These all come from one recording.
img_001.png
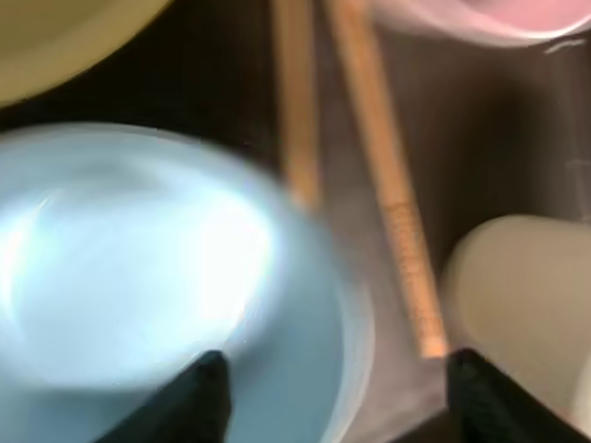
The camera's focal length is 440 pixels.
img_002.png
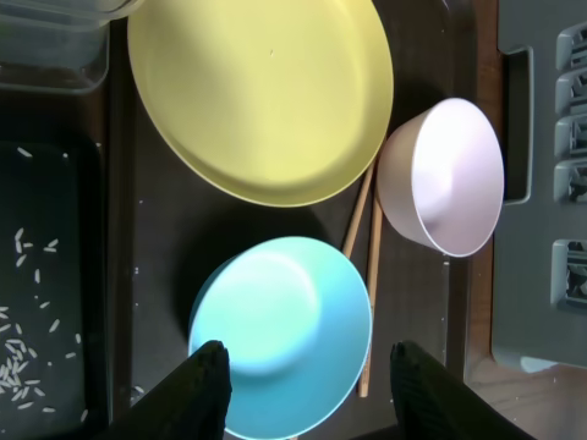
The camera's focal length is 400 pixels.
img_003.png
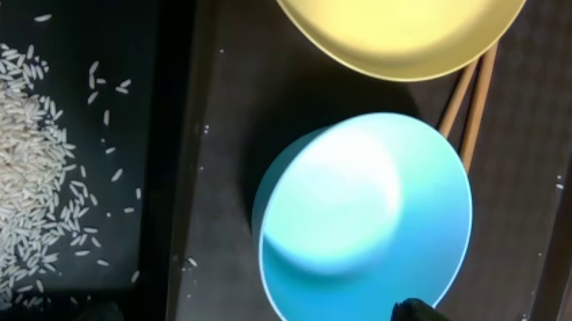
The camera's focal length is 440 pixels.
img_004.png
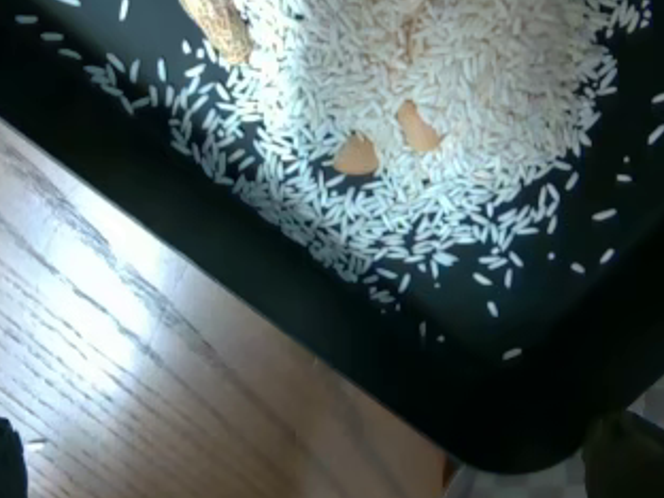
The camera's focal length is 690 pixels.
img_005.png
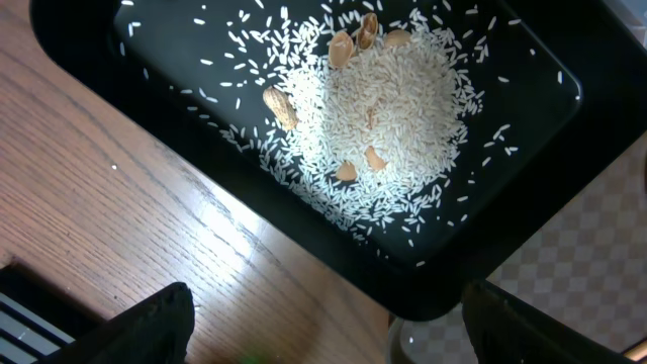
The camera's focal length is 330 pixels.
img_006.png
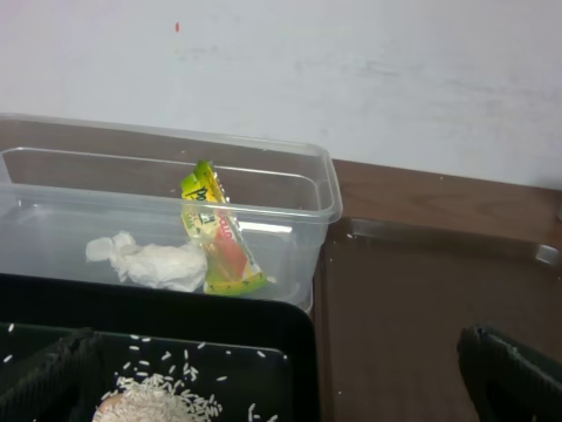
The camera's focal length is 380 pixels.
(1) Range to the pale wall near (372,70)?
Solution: around 54.2 cm
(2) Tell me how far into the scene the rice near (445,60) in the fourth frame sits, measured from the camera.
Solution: around 19.3 cm
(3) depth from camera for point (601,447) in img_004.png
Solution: around 9.5 cm
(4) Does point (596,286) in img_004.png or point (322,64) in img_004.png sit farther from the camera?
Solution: point (596,286) in img_004.png
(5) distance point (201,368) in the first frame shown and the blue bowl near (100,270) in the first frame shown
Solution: around 7.4 cm
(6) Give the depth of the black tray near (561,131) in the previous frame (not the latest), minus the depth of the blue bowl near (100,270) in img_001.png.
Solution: 5.8 cm
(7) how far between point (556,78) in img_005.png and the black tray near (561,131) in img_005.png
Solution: around 3.3 cm
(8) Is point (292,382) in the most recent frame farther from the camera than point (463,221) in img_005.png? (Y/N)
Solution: Y
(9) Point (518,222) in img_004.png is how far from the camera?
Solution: around 21.8 cm
